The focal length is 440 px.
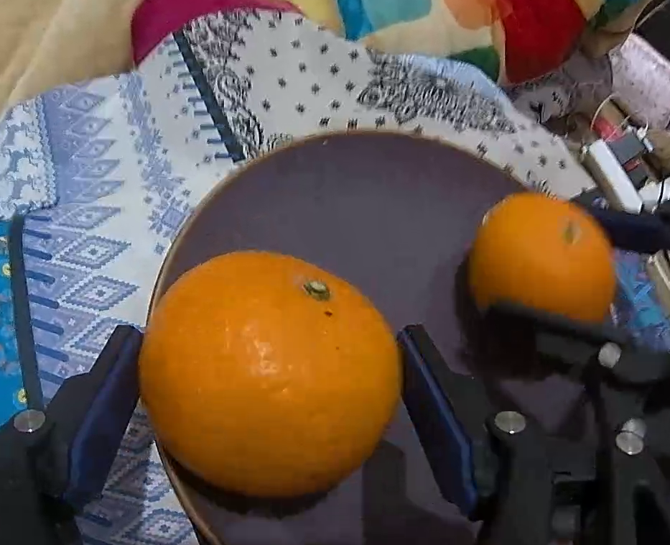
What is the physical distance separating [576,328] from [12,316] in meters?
0.19

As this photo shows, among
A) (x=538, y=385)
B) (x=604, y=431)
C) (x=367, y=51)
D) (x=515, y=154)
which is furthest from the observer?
(x=367, y=51)

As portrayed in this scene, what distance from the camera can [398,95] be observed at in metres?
0.26

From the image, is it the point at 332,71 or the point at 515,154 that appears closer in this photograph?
the point at 515,154

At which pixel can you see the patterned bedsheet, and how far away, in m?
(98,202), 0.162 m

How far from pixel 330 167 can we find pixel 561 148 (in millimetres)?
168

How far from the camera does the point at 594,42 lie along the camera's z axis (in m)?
0.54

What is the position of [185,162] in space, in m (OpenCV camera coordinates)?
(-0.084, -0.062, 0.235)

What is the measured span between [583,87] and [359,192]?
0.58m

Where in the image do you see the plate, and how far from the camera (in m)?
(341, 202), 0.176 m

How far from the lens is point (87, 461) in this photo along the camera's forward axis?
0.07 meters

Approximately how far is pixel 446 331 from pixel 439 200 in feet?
0.19

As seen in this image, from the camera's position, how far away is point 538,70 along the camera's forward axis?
46.3cm

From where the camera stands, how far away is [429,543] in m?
0.13

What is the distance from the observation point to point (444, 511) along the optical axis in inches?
5.41

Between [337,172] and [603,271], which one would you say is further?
[337,172]

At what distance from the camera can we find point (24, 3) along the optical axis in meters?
0.23

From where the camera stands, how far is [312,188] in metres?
0.17

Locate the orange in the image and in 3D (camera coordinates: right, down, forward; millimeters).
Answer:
[268, 374], at (-13, 21, 88)

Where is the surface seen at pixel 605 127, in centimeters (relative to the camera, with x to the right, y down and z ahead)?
(46.5, -22.1, 61.3)
